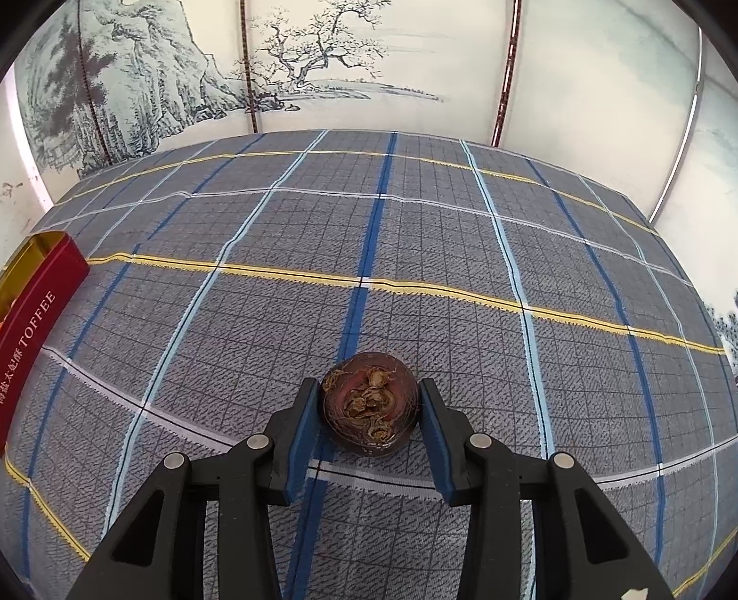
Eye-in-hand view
[request] please estimate depth for the point at 433,173
[millimeters] No need to be exact.
[reply] Around 288 millimeters.
[request] What distance is the point at 216,468 from the camera at? [millimeters] No need to be exact.
[reply] Around 63 millimeters.
[request] Ranking the point at 609,258 and the point at 556,127 by distance from the camera, which comes out farther?
[reply] The point at 556,127.
[request] Of the point at 320,407 and the point at 524,395, which sits deeper in the scene?
[reply] The point at 524,395.
[request] the depth at the point at 275,210? [millimeters] No need to be exact.
[reply] Around 232 millimeters.
[request] Using depth, how far is the point at 433,173 from the point at 216,468? [millimeters] No need to be exact.
[reply] Around 313 millimeters.
